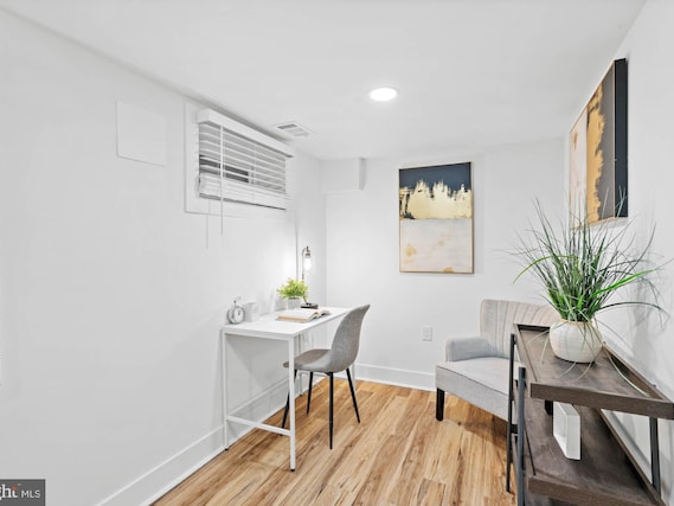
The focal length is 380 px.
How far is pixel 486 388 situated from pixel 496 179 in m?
1.75

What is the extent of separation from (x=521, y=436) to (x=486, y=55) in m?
1.60

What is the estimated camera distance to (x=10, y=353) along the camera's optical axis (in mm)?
1437

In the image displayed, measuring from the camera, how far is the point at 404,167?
3549 millimetres

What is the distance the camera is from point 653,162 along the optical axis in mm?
1225

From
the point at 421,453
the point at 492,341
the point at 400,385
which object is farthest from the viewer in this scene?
the point at 400,385

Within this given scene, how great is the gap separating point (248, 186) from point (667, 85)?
7.28ft

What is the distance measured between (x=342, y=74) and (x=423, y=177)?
177 centimetres

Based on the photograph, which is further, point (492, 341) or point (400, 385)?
point (400, 385)

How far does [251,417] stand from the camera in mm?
2752

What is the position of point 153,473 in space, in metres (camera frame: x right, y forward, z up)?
(-0.96, 1.98, -1.15)

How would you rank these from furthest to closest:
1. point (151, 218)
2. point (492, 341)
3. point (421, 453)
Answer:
point (492, 341) → point (421, 453) → point (151, 218)

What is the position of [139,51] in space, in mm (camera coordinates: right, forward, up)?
(-892, 1714, 909)

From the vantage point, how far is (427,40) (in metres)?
1.58

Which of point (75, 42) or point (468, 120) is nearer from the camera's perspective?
point (75, 42)

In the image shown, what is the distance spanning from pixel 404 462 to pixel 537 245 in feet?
6.53

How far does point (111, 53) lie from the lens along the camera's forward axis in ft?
5.72

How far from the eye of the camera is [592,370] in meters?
1.28

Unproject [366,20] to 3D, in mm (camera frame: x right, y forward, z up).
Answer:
(114, 1442, 889)

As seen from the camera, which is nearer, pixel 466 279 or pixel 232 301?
pixel 232 301

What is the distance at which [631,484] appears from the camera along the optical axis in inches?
45.9

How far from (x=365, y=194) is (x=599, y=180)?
7.31 ft

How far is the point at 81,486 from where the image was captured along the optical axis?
5.45ft
